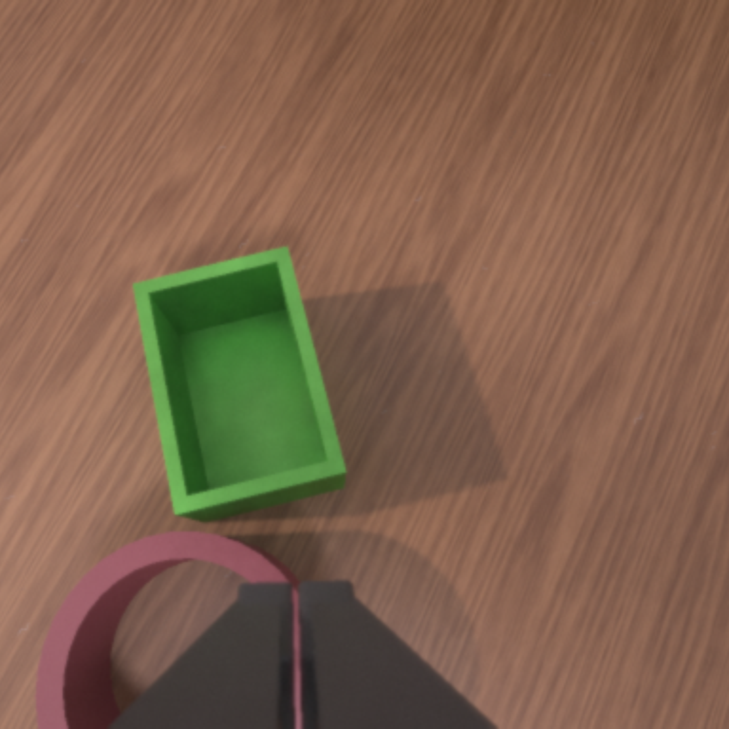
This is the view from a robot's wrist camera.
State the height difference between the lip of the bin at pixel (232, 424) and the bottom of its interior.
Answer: 0.049 metres
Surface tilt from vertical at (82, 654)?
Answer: 0°
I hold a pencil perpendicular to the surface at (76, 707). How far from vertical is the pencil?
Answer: 90°
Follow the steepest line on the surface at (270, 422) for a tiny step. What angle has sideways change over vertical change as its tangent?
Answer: 90°
